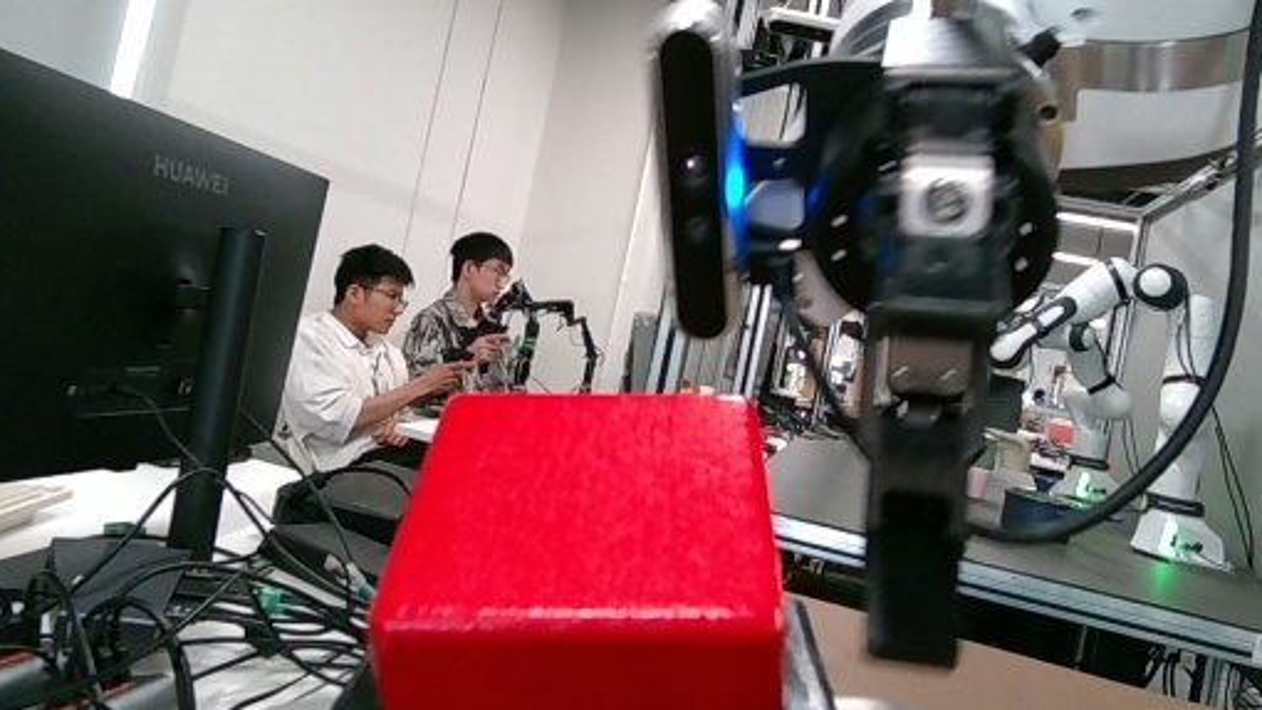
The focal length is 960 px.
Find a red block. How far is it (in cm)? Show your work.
Pixel: (577, 617)
Opposite edges: (372, 633), (780, 633)
Apparent size = 780 - 372 = 408 px
Real size ≈ 4.7 cm
Distance from the camera = focal length * real size / apparent size = 960 * 4.7 / 408 = 11.1 cm
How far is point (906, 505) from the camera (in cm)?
24.6
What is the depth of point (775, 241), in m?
0.289
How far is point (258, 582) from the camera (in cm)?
74.3
